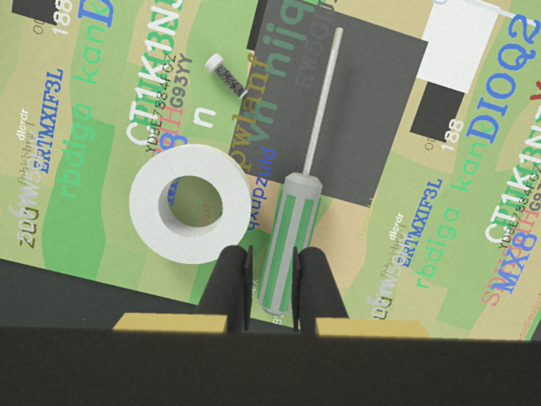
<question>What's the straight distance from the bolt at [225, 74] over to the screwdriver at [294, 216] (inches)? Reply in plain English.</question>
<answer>Best guess: 3.0 in.</answer>
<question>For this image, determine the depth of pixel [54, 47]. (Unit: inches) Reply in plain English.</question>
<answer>Pixel [54, 47] sits about 6.8 in away.</answer>
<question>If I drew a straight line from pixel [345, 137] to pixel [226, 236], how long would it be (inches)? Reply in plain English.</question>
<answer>~3.2 in</answer>
